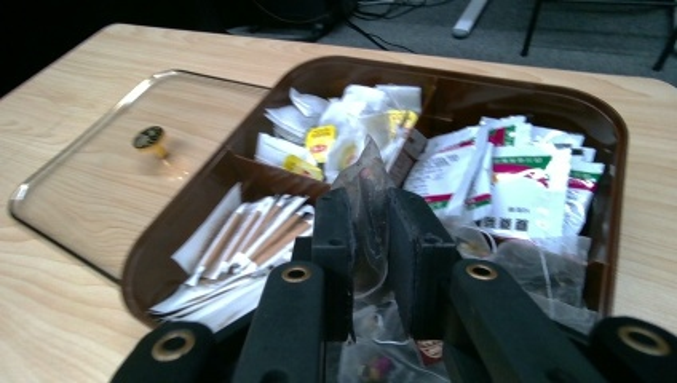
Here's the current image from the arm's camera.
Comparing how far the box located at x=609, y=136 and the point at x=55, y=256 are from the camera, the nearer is the box located at x=609, y=136.
